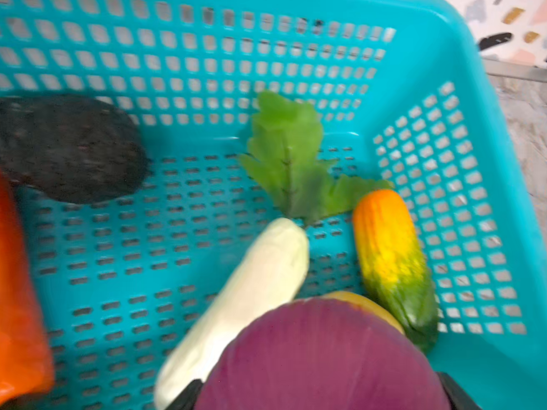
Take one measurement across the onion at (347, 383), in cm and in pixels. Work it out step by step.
Physical span ≈ 6.0 cm
Opposite edges: (205, 384), (440, 383)
Span in pixels = √((440 − 205)² + (384 − 383)²) = 235 px
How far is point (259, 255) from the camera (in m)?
0.170
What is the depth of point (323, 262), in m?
0.230
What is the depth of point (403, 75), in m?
0.216
